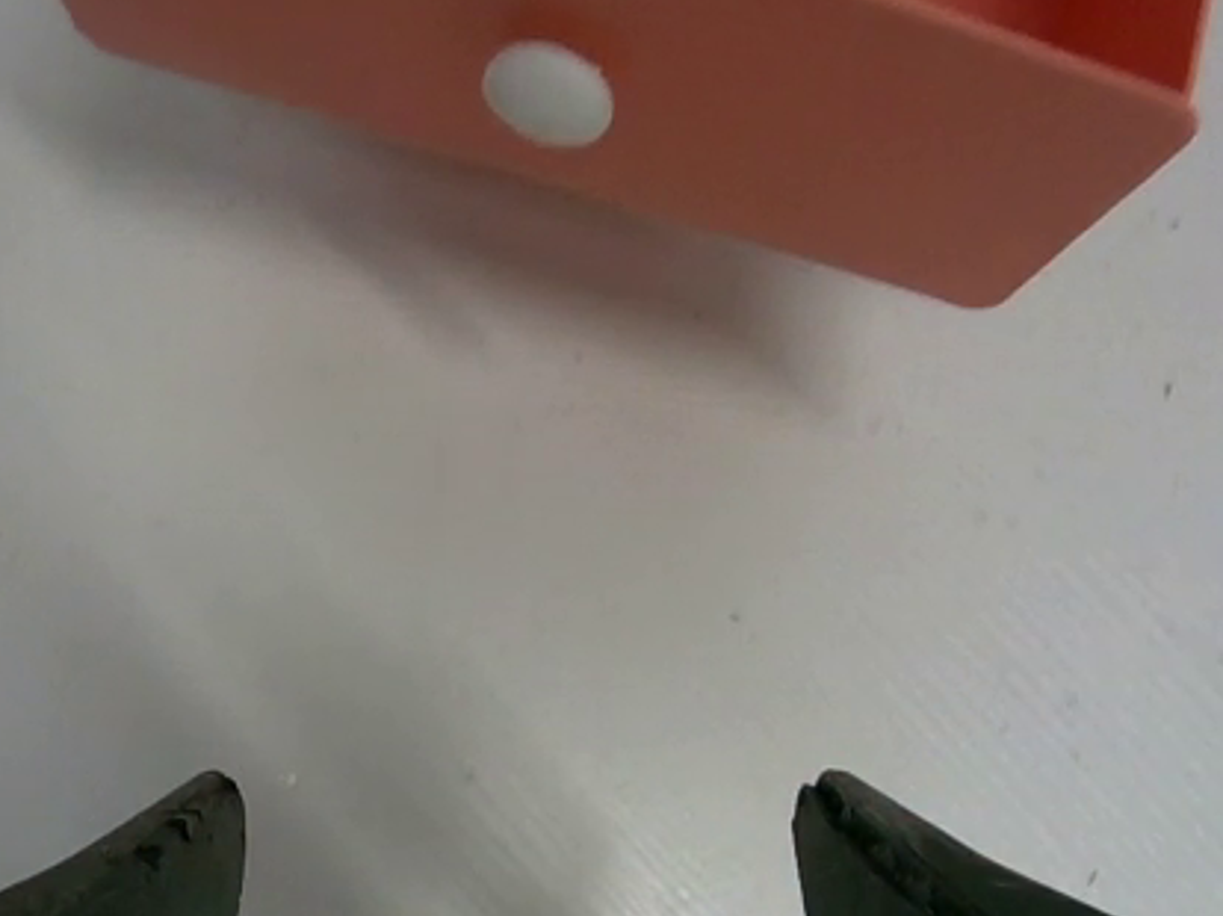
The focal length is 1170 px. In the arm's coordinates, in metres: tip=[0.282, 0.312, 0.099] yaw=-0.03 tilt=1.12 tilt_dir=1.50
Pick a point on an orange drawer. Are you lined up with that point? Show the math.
Orange drawer: pixel (911, 93)
Where the gripper would land, going straight down: (481, 860)
Error right in the picture ≈ 0.058 m
Error up in the picture ≈ 0.102 m
Picture right, in the arm's axes = (cos(yaw), sin(yaw)) = (cos(-0.03), sin(-0.03)) = (1.000, -0.030)
Picture up, in the arm's axes = (-sin(yaw), cos(yaw)) = (0.030, 1.000)
Move = error right × picture right + error up × picture up = 0.058 × (1.000, -0.030) + 0.102 × (0.030, 1.000) = (0.061, 0.100) m
Target = tip + move = (0.282, 0.312) + (0.061, 0.100) = (0.343, 0.412) m
Distance to move = √(0.061² + 0.100²) = 0.117 m
Lined up (within 0.02 m)? 0.117 ≥ 0.02, so no
